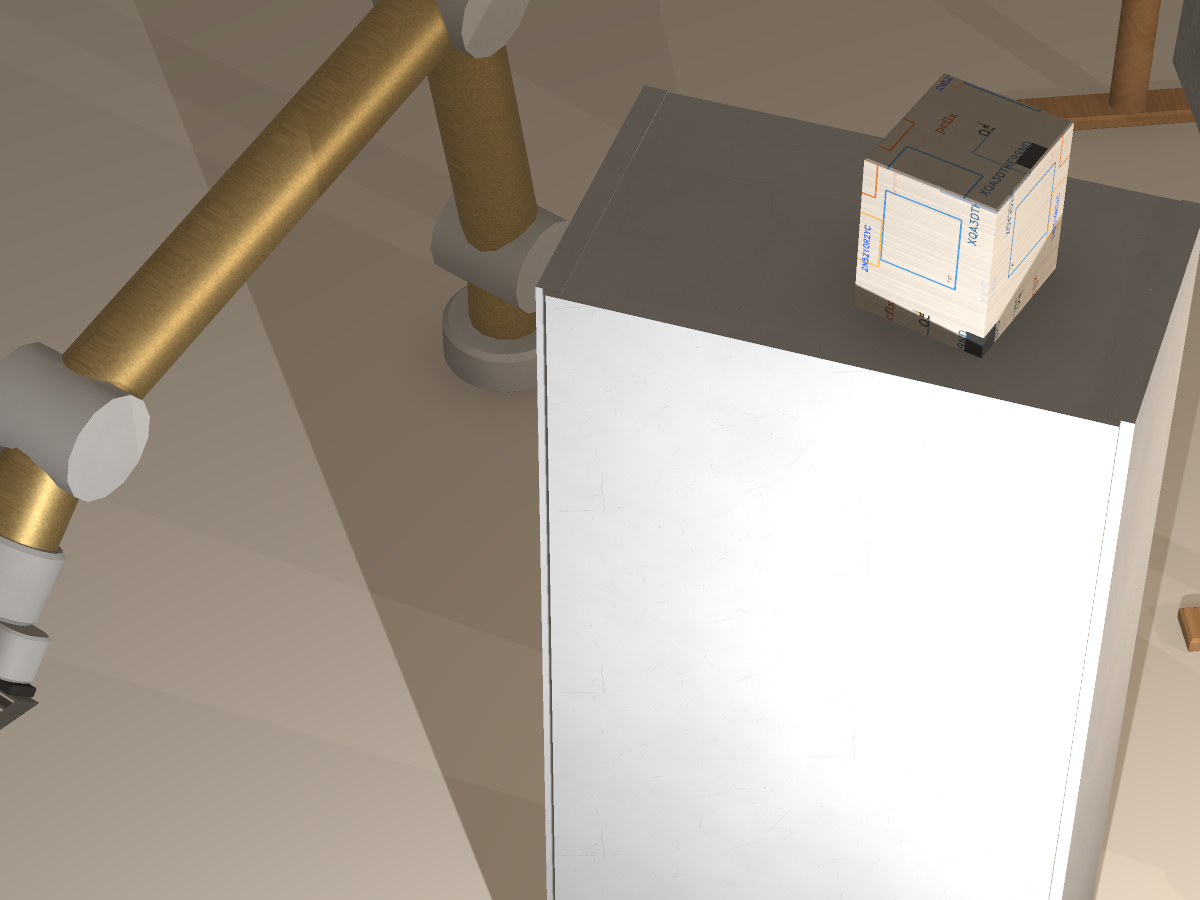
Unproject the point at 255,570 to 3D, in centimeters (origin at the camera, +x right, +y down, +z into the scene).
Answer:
(-22.1, 7.7, 215.1)

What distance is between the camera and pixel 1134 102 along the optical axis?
8.062 feet

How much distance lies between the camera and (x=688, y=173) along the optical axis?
5.072ft

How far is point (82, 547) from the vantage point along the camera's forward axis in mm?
2166

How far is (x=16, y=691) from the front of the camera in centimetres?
190.3

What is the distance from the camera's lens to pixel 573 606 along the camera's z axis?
162.1cm

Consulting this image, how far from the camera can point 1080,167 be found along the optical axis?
8.005ft

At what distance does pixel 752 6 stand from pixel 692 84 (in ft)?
0.354

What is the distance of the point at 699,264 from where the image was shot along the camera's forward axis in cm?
150.0

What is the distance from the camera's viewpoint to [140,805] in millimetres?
2012

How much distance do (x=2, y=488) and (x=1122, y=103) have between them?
954 millimetres

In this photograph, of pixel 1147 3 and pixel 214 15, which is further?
pixel 214 15

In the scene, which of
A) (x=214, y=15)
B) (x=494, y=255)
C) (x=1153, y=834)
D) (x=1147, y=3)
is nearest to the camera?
(x=1153, y=834)

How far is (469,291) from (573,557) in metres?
0.677

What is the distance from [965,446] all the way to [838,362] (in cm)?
6.7

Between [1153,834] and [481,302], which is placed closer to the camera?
[1153,834]

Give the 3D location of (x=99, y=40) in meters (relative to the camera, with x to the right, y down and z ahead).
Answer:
(-0.381, -0.311, 2.549)

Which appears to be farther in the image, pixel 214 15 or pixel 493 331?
pixel 214 15

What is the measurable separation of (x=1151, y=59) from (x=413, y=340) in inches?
23.00

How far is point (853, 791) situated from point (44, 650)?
20.48 inches

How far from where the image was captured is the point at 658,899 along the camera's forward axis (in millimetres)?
1757

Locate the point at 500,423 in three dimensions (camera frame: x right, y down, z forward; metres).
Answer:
(-0.067, -0.018, 2.248)

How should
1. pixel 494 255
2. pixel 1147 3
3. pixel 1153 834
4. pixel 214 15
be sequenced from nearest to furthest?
1. pixel 1153 834
2. pixel 494 255
3. pixel 1147 3
4. pixel 214 15
